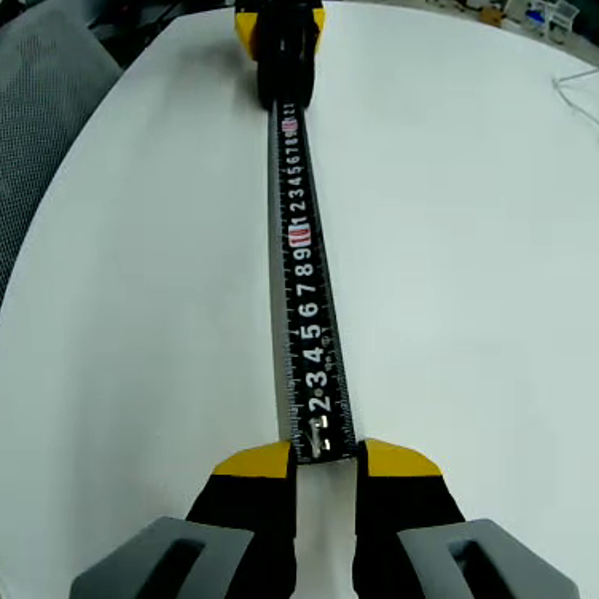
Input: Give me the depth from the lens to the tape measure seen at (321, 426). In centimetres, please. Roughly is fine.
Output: 12 centimetres
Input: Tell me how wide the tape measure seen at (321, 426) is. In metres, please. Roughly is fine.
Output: 0.02 metres
